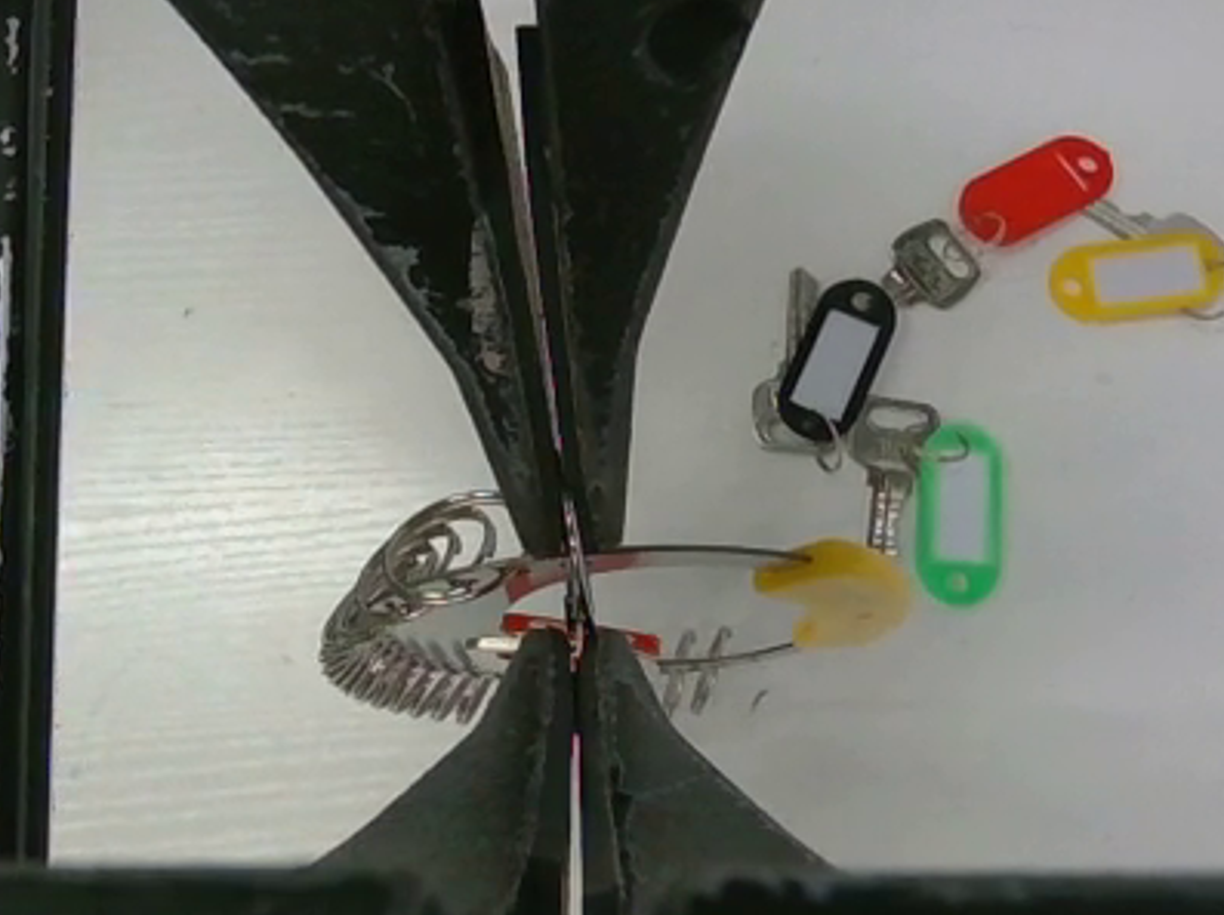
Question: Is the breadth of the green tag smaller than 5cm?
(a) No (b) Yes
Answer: (b) Yes

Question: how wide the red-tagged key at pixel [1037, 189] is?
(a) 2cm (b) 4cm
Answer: (a) 2cm

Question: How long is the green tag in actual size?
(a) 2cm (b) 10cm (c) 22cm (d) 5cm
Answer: (d) 5cm

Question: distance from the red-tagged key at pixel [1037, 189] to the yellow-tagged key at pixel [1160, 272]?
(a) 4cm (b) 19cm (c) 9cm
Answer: (a) 4cm

